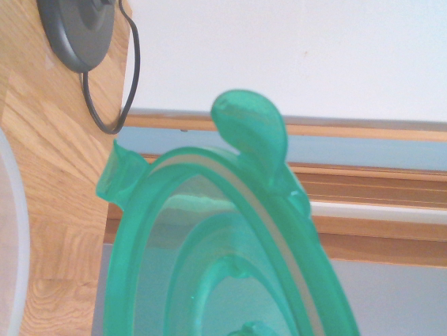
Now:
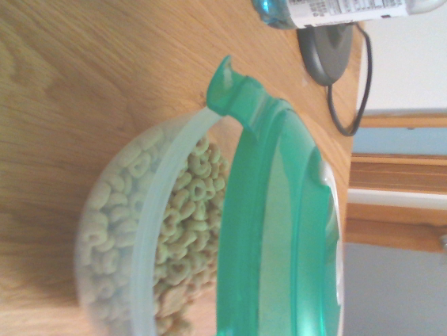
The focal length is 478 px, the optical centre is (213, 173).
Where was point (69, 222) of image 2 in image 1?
out of view
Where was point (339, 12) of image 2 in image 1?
out of view
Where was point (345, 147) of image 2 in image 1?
[107, 146]
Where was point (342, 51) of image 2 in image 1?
[100, 35]
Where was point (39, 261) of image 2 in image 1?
out of view
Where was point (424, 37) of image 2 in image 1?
[192, 36]
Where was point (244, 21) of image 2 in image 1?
out of view
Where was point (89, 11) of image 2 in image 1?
out of view
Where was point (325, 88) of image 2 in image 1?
[80, 75]
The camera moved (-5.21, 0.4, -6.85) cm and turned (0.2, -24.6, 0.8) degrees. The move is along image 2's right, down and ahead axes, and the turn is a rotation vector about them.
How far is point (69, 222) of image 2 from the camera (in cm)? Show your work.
Same point in image 1: out of view, so can't triangulate
Estimated depth ≈ 26.2 cm
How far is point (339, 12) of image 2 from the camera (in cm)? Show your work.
Same point in image 1: out of view, so can't triangulate
Estimated depth ≈ 36.1 cm
